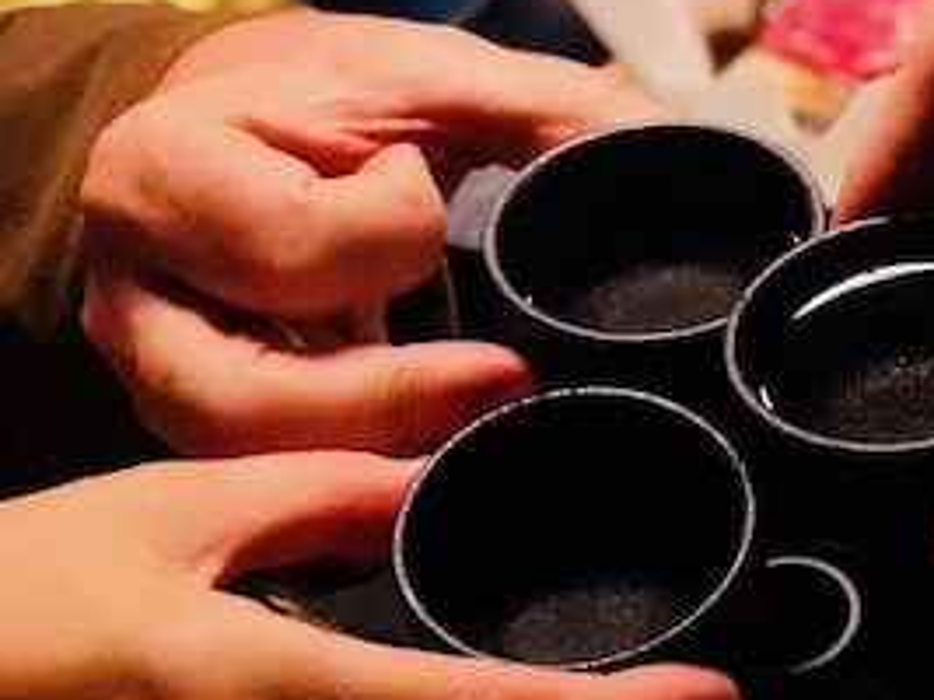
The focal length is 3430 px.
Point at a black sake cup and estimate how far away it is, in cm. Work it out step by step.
Location: (582, 533)
Edges: (393, 547), (757, 523)
Size in the image = sqrt((757 - 393)^2 + (547 - 523)^2) = 365 px
Real size: about 5.5 cm
Distance from the camera = focal length * real size / size in the image = 3430 * 5.5 / 365 = 51.7 cm
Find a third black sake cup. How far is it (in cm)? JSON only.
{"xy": [897, 365], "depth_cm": 53.1}
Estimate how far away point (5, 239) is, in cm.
68.6
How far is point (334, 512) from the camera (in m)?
0.51
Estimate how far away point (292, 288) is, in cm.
59.5
